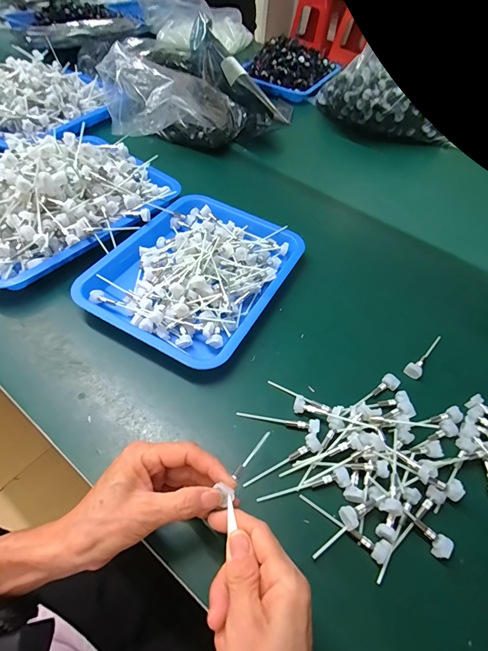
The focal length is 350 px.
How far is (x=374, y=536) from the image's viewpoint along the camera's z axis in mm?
318

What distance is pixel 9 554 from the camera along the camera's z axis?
0.237 meters

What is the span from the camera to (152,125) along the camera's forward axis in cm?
71.8

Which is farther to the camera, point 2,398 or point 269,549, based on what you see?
point 2,398

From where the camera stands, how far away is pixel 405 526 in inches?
12.81

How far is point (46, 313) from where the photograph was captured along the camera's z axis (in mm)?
447

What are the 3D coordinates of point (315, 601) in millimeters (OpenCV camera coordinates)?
(60, 231, 292)

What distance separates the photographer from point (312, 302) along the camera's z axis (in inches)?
19.51

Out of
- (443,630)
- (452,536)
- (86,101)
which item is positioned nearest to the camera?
(443,630)

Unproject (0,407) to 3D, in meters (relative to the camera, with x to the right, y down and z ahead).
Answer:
(-0.796, 0.267, 1.140)

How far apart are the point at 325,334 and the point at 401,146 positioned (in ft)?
2.224

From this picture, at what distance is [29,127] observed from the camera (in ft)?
2.229

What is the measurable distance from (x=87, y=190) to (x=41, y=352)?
261mm

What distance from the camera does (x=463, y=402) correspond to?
40.8cm

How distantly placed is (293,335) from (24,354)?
1.066ft

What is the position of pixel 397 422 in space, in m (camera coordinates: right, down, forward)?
(0.165, 0.104, 0.373)

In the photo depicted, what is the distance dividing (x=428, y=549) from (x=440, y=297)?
371 millimetres

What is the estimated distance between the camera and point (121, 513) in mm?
242

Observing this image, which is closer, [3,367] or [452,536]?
[452,536]

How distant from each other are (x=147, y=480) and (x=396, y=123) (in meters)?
0.899

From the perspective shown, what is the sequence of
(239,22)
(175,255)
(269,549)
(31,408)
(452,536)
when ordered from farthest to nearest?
1. (239,22)
2. (175,255)
3. (31,408)
4. (452,536)
5. (269,549)

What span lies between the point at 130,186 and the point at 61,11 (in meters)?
0.928

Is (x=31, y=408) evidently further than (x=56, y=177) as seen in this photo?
No
